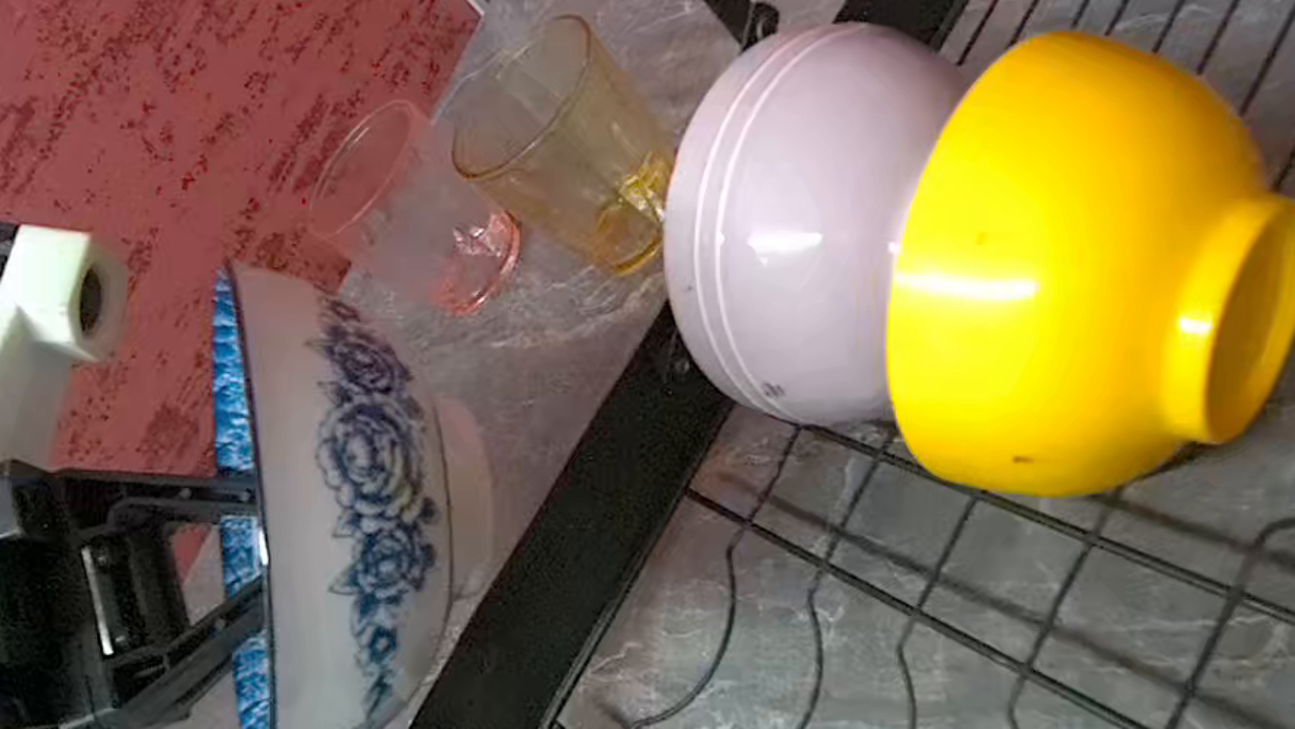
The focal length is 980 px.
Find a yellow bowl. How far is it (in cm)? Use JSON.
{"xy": [1102, 257], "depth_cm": 20.1}
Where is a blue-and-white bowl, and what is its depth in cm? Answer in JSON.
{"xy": [366, 542], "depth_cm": 21.0}
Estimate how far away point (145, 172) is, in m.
0.65
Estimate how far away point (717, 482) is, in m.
0.38
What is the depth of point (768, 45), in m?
0.28
